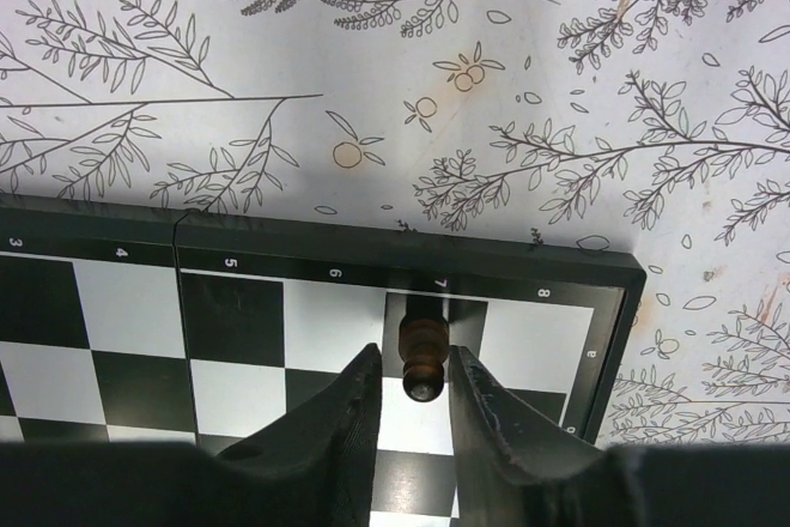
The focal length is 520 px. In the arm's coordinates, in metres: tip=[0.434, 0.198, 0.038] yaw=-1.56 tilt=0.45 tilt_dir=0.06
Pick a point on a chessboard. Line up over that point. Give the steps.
Chessboard: at (147, 323)
Spot straight below the gripper: (416, 352)
Gap right in the image ≈ -0.086 m
Gap up in the image ≈ 0.001 m
Image right, in the arm's axes = (cos(yaw), sin(yaw)) = (cos(-1.56), sin(-1.56)) = (0.011, -1.000)
Image up, in the arm's axes = (-sin(yaw), cos(yaw)) = (1.000, 0.011)
Move = gap right * image right + gap up * image up = -0.086 * (0.011, -1.000) + 0.001 * (1.000, 0.011) = (0.000, 0.086) m
Goal = tip + move = (0.434, 0.198) + (0.000, 0.086) = (0.434, 0.284) m
Distance to move = sqrt(0.000^2 + 0.086^2) = 0.086 m
Already lined up (within 0.02 m)? 0.086 >= 0.02, so no
